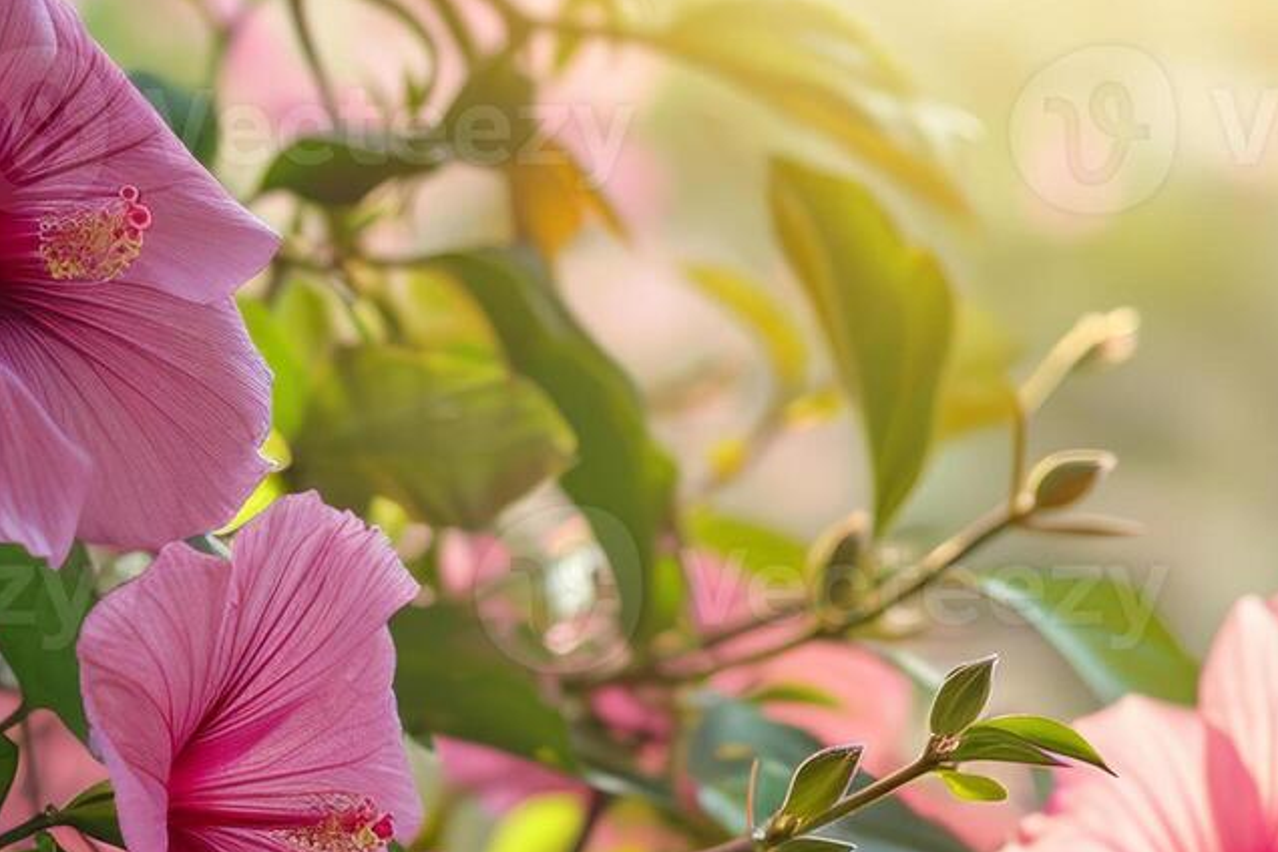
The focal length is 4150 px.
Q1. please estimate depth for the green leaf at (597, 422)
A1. 0.589 meters from the camera.

